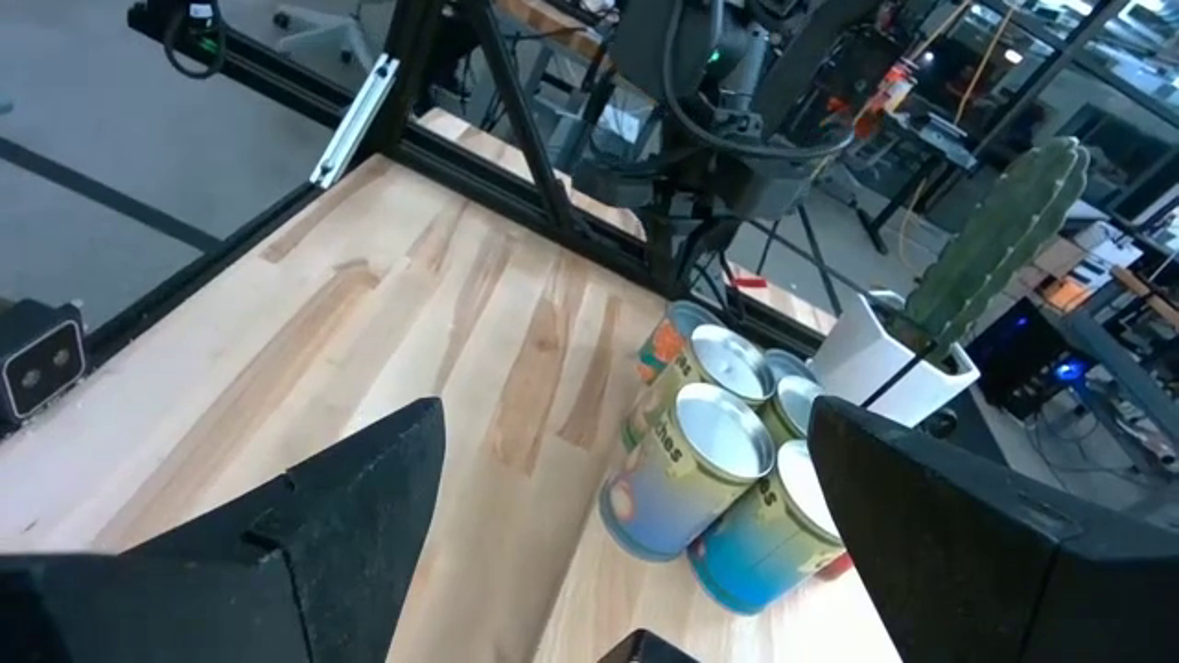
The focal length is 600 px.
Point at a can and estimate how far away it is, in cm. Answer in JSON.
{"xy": [702, 457], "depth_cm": 32.9}
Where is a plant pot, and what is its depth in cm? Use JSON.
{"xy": [861, 358], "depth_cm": 59.2}
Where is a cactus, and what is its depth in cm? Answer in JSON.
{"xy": [1017, 220], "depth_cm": 50.7}
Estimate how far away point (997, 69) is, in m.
3.933
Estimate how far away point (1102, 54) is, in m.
3.835
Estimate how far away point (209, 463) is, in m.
0.340
